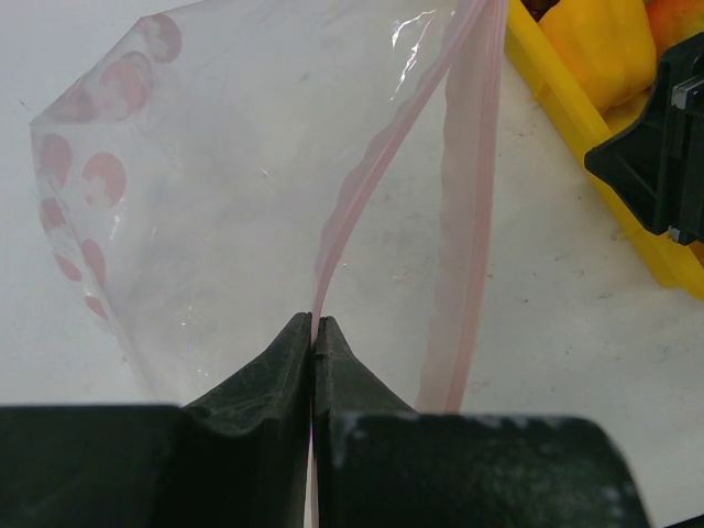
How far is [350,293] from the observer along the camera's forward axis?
374 millimetres

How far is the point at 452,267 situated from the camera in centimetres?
36.8

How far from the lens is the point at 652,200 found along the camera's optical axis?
27.7 centimetres

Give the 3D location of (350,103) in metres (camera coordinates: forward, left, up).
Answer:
(0.404, 0.002, 0.135)

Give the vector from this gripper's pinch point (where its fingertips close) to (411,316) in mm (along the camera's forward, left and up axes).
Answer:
(217, -57, -21)

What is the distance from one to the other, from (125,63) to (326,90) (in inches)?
7.67

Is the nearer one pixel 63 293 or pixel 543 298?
pixel 543 298

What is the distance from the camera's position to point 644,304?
1.151 ft

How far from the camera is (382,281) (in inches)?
14.68

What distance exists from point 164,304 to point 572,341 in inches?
12.55

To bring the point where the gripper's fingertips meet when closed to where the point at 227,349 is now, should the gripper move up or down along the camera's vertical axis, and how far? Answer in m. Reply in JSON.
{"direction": "down", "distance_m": 0.049}

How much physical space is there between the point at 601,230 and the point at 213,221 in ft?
1.002

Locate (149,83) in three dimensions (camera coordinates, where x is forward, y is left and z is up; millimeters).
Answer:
(429, 186, 166)

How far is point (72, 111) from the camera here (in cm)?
43.2

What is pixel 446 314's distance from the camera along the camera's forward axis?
362 mm

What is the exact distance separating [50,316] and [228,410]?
1.321 ft

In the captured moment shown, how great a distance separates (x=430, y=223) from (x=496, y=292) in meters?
0.072

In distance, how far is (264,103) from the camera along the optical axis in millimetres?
412

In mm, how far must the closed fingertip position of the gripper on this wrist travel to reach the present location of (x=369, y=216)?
243

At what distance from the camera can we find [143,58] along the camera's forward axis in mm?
434

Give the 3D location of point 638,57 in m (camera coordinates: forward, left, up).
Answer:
(0.329, -0.194, 0.140)

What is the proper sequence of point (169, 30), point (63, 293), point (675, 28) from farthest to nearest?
point (169, 30), point (63, 293), point (675, 28)

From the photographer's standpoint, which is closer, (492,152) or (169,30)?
(492,152)

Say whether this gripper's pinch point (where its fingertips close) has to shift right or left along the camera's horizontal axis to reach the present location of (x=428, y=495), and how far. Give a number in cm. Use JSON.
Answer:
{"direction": "right", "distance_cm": 1.6}

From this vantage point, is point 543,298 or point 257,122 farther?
point 257,122

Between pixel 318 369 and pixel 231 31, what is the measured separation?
16.36 inches

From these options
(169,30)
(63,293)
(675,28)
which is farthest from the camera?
(169,30)
